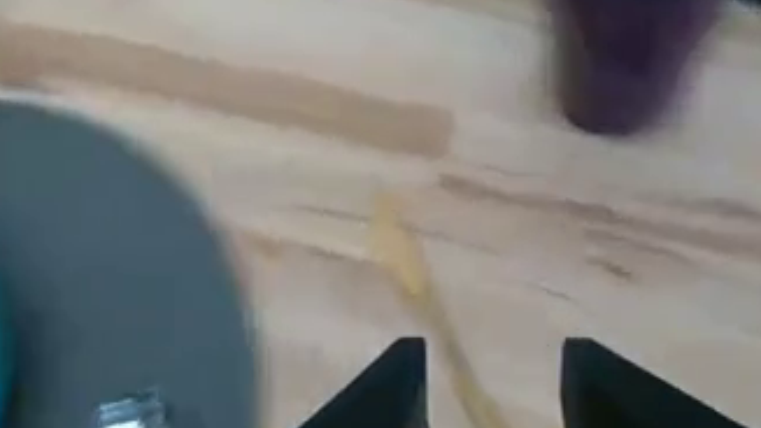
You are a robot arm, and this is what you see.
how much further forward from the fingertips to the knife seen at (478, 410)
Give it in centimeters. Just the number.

17.4

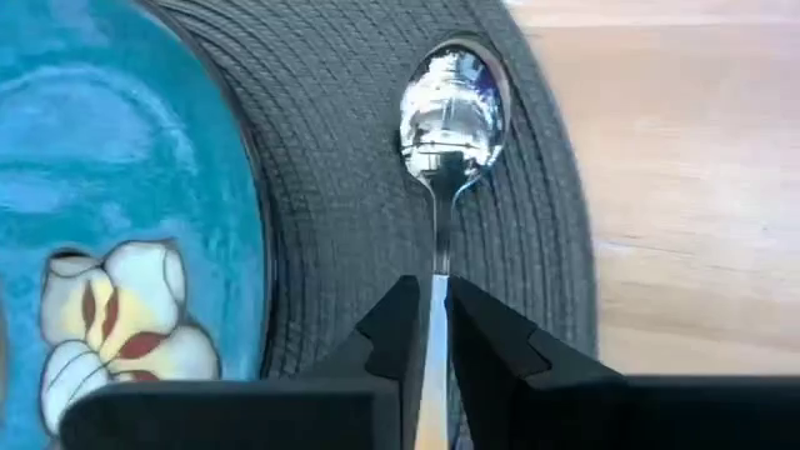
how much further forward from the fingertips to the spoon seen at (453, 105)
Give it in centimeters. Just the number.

3.1

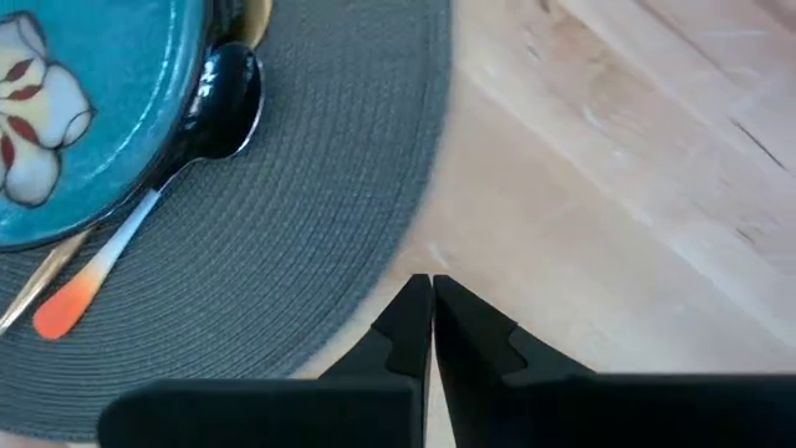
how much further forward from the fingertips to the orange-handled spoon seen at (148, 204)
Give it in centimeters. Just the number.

8.4

